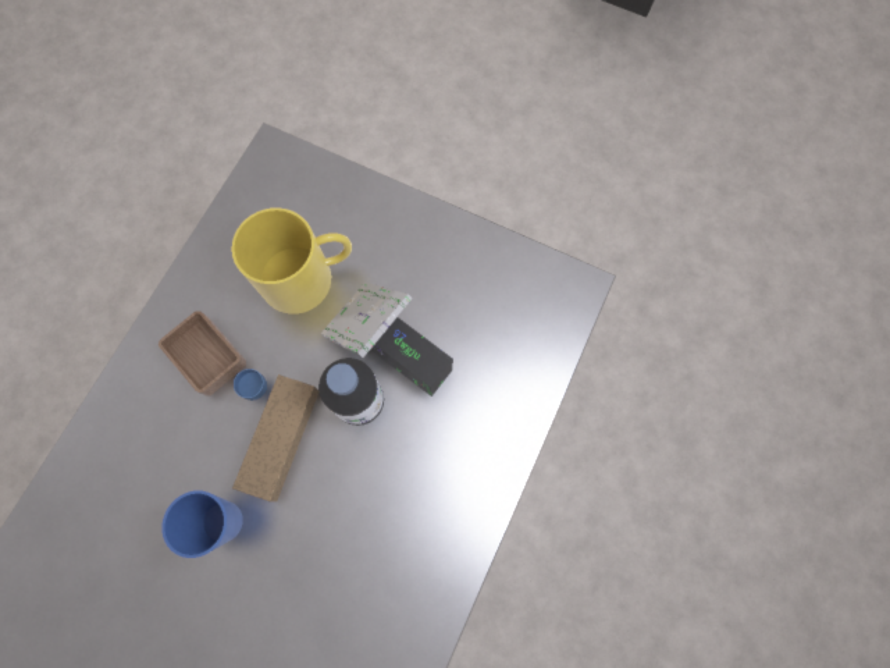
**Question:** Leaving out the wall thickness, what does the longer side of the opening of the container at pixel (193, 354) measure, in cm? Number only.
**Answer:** 7.9

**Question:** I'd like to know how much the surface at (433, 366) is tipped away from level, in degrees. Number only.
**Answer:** 1

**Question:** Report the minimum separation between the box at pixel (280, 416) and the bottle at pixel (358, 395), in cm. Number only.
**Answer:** 1.8

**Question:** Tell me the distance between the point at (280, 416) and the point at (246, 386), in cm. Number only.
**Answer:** 7.0

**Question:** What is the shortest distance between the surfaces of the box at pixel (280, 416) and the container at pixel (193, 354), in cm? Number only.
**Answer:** 5.2

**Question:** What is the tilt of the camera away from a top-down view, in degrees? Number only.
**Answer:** 16

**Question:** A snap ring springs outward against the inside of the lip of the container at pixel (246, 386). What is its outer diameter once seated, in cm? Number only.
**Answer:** 3.4

